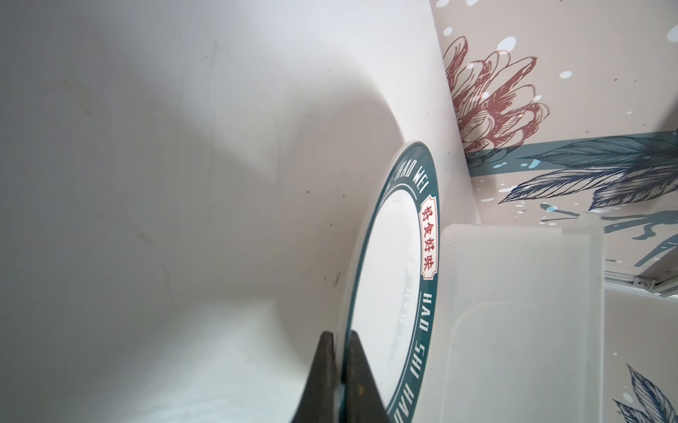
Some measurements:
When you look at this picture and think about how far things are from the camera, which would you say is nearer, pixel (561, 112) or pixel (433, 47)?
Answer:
Pixel (433, 47)
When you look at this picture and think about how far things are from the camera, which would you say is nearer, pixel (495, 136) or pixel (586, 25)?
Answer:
Pixel (586, 25)
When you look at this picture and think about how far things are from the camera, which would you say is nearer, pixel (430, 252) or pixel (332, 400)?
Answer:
Pixel (332, 400)
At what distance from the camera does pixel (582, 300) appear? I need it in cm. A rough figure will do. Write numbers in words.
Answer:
Twenty centimetres
